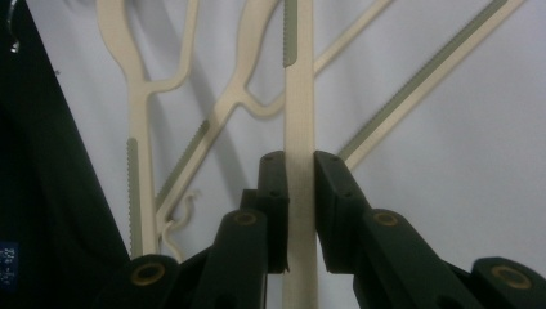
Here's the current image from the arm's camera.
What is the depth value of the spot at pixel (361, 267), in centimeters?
Approximately 7.1 centimeters
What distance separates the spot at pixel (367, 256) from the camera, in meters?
Approximately 0.066 meters
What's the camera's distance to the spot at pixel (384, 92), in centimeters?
Approximately 17.0 centimeters
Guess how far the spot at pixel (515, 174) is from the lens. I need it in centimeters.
Approximately 16.3 centimeters
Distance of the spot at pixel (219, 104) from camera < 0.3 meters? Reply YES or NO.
YES
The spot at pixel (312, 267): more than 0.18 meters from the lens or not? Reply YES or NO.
NO
